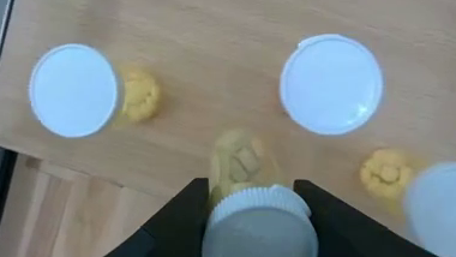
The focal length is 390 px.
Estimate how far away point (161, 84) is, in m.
0.168
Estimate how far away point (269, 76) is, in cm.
16.3
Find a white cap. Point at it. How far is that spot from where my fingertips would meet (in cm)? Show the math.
Where the fingertips would meet: pixel (252, 196), depth: about 11.0 cm
White cap: pixel (331, 83), depth: about 10.1 cm
Forward = object depth - fingertip depth = 10.1 - 11.0 = -0.9 cm
Right of the fingertips: about 2.0 cm
Down from the fingertips: about -3.1 cm
Straight-line distance = sqrt(forward^2 + right^2 + down^2) = sqrt((-0.9)^2 + 2.0^2 + (-3.1)^2) = 3.8 cm
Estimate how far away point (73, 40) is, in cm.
17.1
